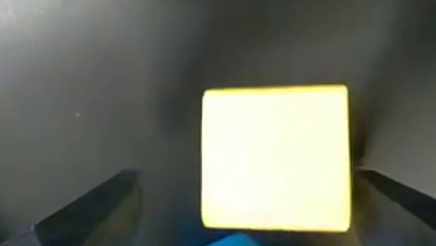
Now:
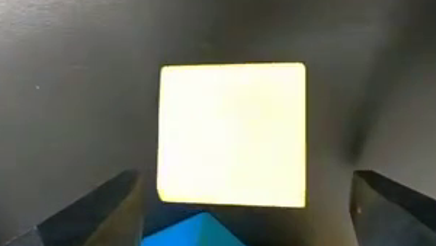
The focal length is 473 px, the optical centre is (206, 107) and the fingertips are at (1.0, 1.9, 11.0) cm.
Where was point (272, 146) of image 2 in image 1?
[315, 170]
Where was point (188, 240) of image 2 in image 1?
out of view
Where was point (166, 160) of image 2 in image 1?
[209, 186]
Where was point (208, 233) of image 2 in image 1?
out of view
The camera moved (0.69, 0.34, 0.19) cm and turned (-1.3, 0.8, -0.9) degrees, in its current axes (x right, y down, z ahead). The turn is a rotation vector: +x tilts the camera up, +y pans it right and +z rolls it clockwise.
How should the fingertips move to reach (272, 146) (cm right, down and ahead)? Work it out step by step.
Match in image 1: (315, 170)
Lens distortion: small
With the camera's turn undone = (315, 170) rotated by (1.3, -0.8, 0.9) degrees = (307, 161)
Disparity in x = 307 - 272 = 35 px
Pixels from centre = 307 - 206 = 101 px
Depth = (focal length × move right - pixels from centre × move ahead) / disparity = (473 × 0.69 - 101 × 0.19) / 35 = (326.37 - 19.19) / 35 = 307.18 / 35 = 8.8 cm
Right of the camera = (x - centre x) × depth / focal length = (272 - 206) × 8.8 / 473 = 1.2 cm
Down from the camera = (y - centre y) × depth / focal length = (146 - 107) × 8.8 / 473 = 0.7 cm
Offset = (right, down, depth) - fingertips = (1.2, 0.7, 8.8) - (1.0, 1.9, 11.0) = (0.2, -1.2, -2.2) cm
Is that point where the fingertips would close? no
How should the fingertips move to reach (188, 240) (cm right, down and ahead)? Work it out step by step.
Match in image 1: out of view, so can't triangulate
Depth by eye ≈ 12.1 cm
Right of the camera = (x - centre x) × depth / focal length = (188 - 206) × 12.1 / 473 = -0.5 cm
Down from the camera = (y - centre y) × depth / focal length = (240 - 107) × 12.1 / 473 = 3.4 cm
Offset = (right, down, depth) - fingertips = (-0.5, 3.4, 12.1) - (1.0, 1.9, 11.0) = (-1.5, 1.5, 1.1) cm
Is that point where the fingertips would close? no
